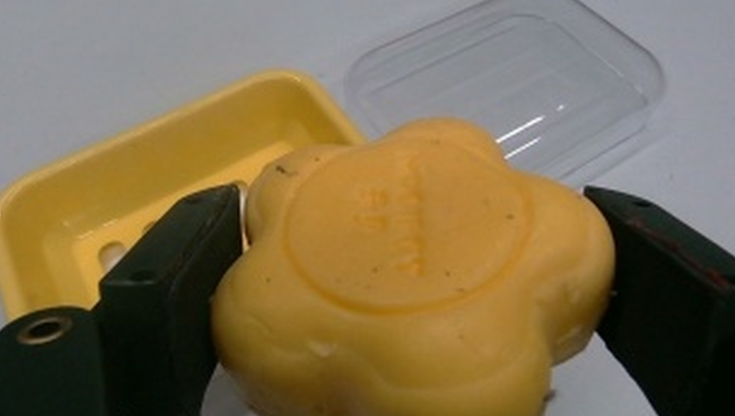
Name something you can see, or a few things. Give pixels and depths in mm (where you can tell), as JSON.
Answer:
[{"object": "flower-shaped yellow soap", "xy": [414, 304], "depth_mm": 63}, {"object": "clear lid", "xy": [520, 75]}, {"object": "yellow soap dish", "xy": [75, 210], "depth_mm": 194}]

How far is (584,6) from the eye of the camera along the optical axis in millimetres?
288

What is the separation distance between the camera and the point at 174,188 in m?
0.209

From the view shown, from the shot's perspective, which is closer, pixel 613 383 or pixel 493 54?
pixel 613 383

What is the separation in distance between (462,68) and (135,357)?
0.745 feet

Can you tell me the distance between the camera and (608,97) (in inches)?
9.91

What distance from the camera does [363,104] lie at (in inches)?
9.73

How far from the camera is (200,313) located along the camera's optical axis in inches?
2.97

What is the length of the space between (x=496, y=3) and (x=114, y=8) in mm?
214

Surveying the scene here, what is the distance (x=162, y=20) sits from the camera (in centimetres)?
28.0

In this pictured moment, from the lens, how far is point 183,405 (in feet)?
0.230

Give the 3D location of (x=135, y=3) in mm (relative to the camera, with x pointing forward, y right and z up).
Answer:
(288, -131, 116)

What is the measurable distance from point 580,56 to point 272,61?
15.8cm

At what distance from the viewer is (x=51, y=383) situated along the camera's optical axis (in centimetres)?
5.6

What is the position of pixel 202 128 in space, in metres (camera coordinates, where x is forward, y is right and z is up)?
(0.203, -0.065, 0.031)

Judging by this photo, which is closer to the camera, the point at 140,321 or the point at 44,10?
the point at 140,321

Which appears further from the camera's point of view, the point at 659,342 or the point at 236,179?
the point at 236,179
